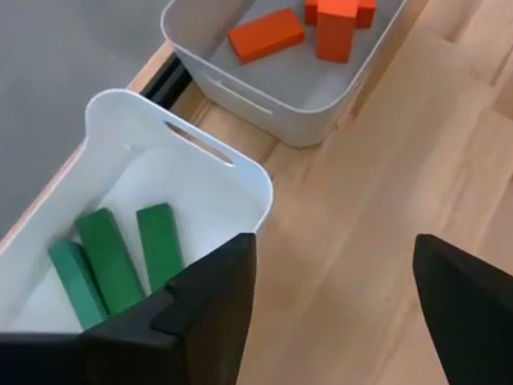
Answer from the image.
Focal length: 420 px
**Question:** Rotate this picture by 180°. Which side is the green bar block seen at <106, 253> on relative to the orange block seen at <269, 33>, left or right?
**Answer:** right

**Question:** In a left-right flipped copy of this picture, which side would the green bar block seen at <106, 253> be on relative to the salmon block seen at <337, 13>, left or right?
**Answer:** right

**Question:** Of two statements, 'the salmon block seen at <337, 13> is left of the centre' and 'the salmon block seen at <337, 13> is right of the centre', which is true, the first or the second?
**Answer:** the second

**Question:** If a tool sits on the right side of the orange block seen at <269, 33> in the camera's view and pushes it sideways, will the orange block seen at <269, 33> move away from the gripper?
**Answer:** yes

